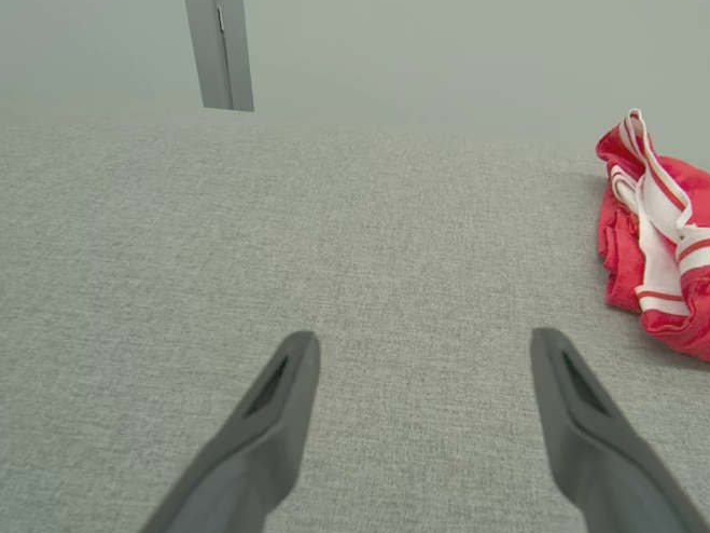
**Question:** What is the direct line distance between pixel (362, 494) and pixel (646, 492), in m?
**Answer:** Roughly 0.126 m in a straight line.

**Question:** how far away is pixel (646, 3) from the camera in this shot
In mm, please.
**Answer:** Approximately 659 mm.

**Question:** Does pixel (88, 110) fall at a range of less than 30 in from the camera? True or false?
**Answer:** true

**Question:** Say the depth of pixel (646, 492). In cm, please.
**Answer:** I'd estimate 6.5 cm.

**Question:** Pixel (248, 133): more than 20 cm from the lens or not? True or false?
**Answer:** true

